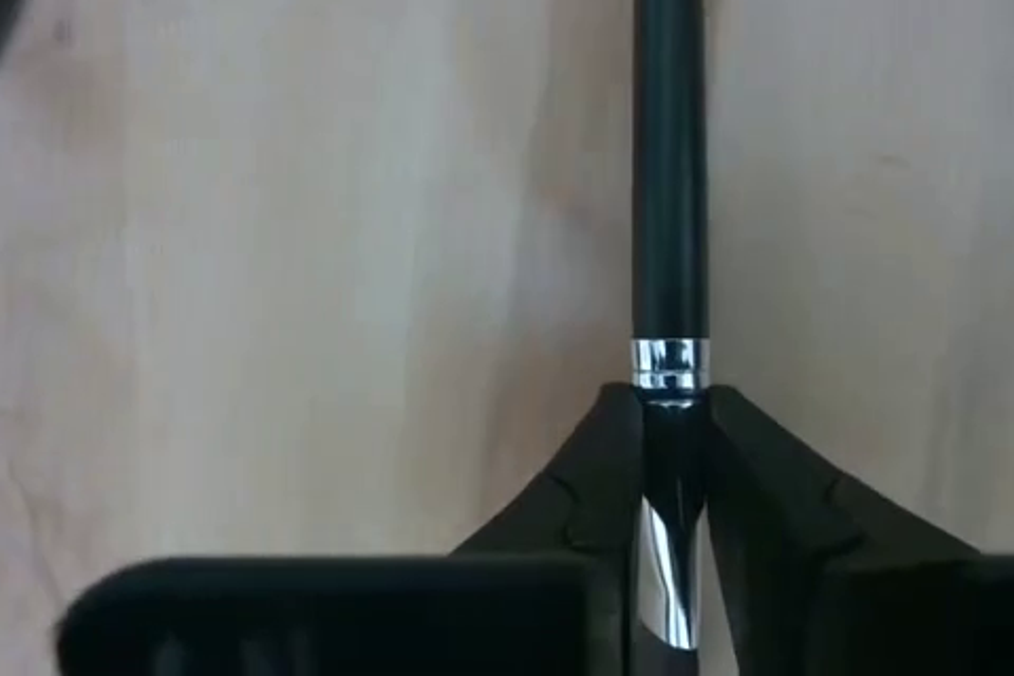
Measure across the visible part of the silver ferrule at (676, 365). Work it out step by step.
Actual size ≈ 1.1 cm
Opposite edges: (632, 365), (708, 365)
Size in pixels = 708 - 632 = 76 px
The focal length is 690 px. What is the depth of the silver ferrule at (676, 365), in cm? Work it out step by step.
Depth = focal length · actual size / size in pixels = 690 · 1.1 / 76 = 10.0 cm
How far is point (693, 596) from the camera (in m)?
0.101
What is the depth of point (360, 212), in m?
0.116
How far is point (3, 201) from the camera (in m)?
0.124
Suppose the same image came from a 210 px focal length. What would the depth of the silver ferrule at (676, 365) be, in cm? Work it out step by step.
Depth = focal length · actual size / size in pixels = 210 · 1.1 / 76 = 3.0 cm
